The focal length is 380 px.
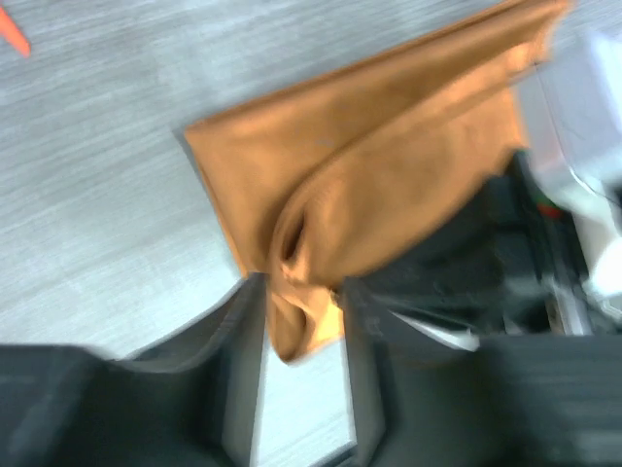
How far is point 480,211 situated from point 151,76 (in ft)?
0.52

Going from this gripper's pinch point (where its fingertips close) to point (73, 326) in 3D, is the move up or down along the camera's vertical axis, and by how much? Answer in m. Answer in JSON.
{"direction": "down", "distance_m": 0.030}

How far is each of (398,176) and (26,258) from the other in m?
0.21

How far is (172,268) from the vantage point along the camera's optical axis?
0.690 ft

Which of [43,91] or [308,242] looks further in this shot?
[308,242]

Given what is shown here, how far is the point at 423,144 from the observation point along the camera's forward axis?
24.9 cm

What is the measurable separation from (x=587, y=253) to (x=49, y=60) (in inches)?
8.81

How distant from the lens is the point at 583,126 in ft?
0.31

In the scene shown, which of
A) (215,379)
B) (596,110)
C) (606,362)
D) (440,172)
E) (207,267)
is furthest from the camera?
(440,172)

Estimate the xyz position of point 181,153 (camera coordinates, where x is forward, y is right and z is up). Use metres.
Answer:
(0.193, -0.066, 0.042)

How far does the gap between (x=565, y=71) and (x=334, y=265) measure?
0.17m

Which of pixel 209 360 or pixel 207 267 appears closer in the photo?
pixel 209 360

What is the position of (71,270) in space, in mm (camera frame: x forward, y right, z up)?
(190, -121, -18)

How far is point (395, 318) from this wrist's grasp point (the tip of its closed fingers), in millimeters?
58

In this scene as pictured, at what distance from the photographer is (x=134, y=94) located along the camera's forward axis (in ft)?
0.58

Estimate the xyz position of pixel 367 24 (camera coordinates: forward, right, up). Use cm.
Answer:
(21.0, 3.1, 11.7)

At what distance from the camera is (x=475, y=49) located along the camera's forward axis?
0.24 m

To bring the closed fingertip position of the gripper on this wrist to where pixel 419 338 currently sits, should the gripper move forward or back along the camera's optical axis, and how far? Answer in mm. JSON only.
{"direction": "back", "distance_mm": 66}

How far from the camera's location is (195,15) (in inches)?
6.95

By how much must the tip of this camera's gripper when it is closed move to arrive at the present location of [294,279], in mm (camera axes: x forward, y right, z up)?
(78, -7, -8)

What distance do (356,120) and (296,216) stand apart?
2.61 inches

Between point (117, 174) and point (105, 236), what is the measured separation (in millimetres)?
33

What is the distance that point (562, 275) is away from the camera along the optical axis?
0.14m

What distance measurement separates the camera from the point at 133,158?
18.5 centimetres

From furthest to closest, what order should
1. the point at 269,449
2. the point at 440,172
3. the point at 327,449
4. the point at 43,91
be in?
the point at 327,449, the point at 269,449, the point at 440,172, the point at 43,91

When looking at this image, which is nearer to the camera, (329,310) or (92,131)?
(92,131)

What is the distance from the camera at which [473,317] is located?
0.611ft
